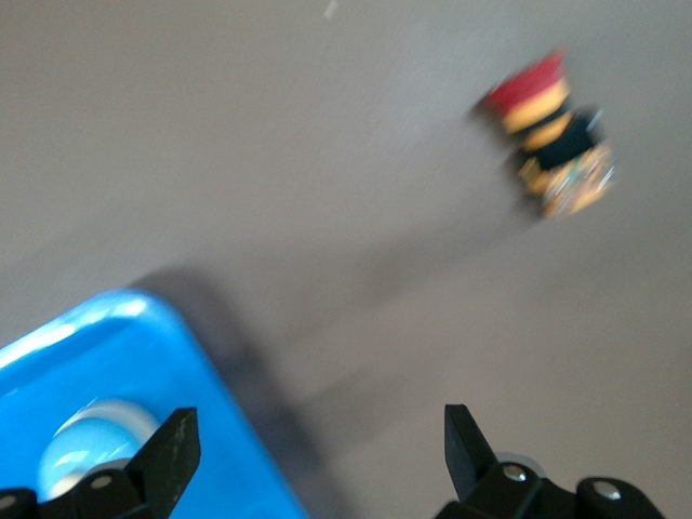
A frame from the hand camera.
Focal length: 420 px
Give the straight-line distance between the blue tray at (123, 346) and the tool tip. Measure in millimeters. 163mm
